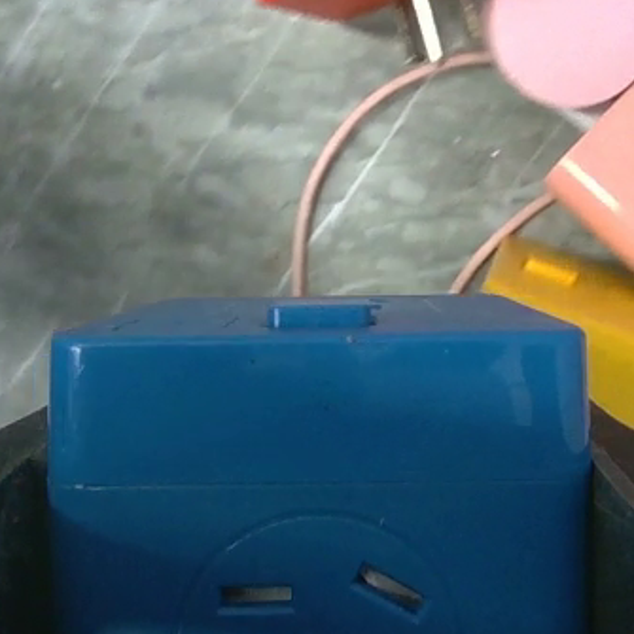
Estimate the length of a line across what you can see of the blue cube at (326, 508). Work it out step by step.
Physical size: about 5.7 cm
Edges: (52, 508), (587, 508)
Size in the image = 587 - 52 = 535 px
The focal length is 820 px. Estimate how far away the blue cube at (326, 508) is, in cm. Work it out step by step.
Distance from the camera = focal length * physical size / size in the image = 820 * 5.7 / 535 = 8.7 cm
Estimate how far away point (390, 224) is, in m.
0.228
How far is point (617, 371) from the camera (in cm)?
16.8
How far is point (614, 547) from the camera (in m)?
0.080
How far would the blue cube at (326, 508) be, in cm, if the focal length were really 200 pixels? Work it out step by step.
Distance from the camera = focal length * physical size / size in the image = 200 * 5.7 / 535 = 2.1 cm
